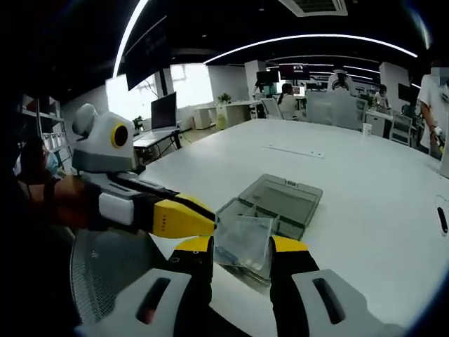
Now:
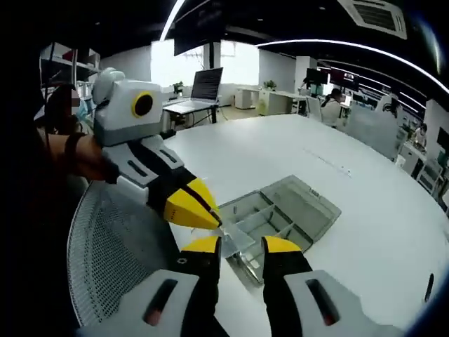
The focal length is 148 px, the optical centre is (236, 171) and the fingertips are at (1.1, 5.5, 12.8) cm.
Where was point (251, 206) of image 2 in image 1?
[234, 213]
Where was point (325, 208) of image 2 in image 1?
[306, 193]
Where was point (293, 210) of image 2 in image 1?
[275, 205]
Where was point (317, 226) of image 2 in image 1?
[304, 211]
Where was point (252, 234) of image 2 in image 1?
[244, 237]
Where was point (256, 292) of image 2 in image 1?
[263, 291]
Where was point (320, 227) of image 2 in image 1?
[307, 211]
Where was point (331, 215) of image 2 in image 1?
[314, 198]
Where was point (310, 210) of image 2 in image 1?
[292, 200]
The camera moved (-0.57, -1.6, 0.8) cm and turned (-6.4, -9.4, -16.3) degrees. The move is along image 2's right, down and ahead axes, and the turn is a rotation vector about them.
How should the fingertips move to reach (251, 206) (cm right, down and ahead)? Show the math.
Match in image 1: (234, 213)
Lens distortion: small
With the camera's turn undone = (234, 213) rotated by (6.4, 9.4, 16.3) degrees = (249, 197)
Parallax in y = 197 - 206 = -9 px, too small to triangulate
Depth ≈ 32.3 cm
Right of the camera ≈ 3.4 cm
Down from the camera ≈ 7.8 cm
From the fingertips = (right, down, depth) - fingertips = (3.4, 7.8, 32.3) - (1.1, 5.5, 12.8) = (2.3, 2.3, 19.5) cm
Between the fingers? no
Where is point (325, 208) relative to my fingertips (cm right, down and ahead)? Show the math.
Match in image 1: (306, 193)
Lens distortion: too large to triangulate
Depth ≈ 28.8 cm
Right of the camera ≈ 20.5 cm
Down from the camera ≈ 8.4 cm
From the fingertips = (right, down, depth) - fingertips = (20.5, 8.4, 28.8) - (1.1, 5.5, 12.8) = (19.4, 2.9, 16.0) cm
Between the fingers? no
